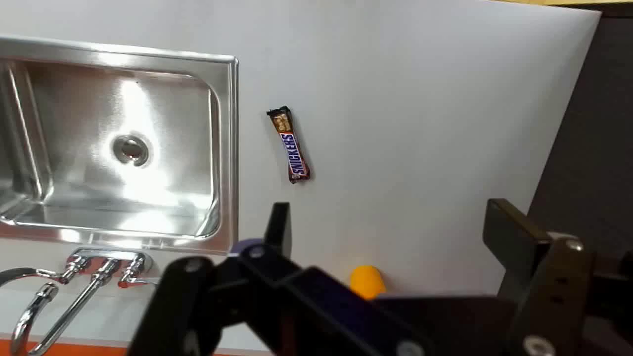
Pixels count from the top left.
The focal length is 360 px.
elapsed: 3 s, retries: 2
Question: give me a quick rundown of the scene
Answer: A black gripper is held over a pale work surface with a metal sink and faucet on the left. A Snickers bar lies on the surface to the right of the sink. A rounded yellow-orange object is partly hidden behind the gripper near the bottom.

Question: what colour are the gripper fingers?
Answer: Black

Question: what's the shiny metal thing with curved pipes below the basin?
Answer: It's a faucet.

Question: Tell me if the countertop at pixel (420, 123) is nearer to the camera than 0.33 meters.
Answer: no

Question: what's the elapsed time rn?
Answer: 3 s

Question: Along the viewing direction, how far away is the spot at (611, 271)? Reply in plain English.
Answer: The spot at (611, 271) sits about 0.111 meters away.

